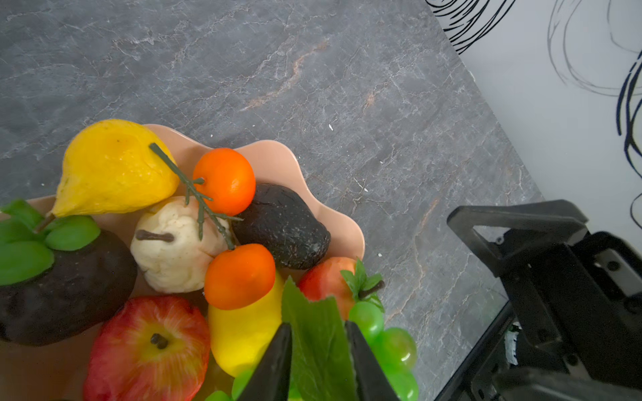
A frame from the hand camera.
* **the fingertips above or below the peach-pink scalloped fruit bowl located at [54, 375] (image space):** above
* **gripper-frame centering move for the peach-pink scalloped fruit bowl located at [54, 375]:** left 16.4 centimetres, then down 6.4 centimetres
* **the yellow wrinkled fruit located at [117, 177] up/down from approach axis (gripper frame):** up 4.5 centimetres
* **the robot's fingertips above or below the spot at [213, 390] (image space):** above
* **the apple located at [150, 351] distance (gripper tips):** 10.4 centimetres
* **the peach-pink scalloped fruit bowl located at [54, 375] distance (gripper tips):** 17.7 centimetres
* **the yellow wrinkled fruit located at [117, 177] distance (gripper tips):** 13.1 centimetres
